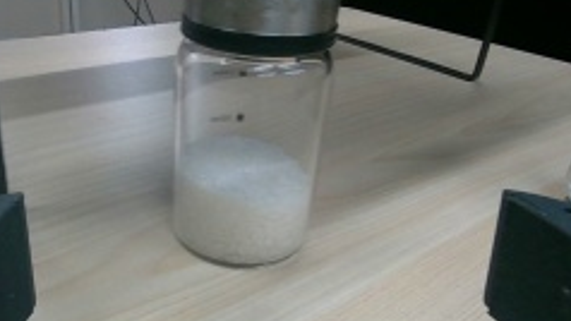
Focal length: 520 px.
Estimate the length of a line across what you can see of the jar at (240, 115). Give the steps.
True span: about 6.5 cm
Edges: (175, 109), (321, 123)
Apparent span = sqrt((321 - 175)^2 + (123 - 109)^2) = 147 px
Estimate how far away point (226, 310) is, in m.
0.23
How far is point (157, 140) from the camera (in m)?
0.38
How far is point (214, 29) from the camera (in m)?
0.21
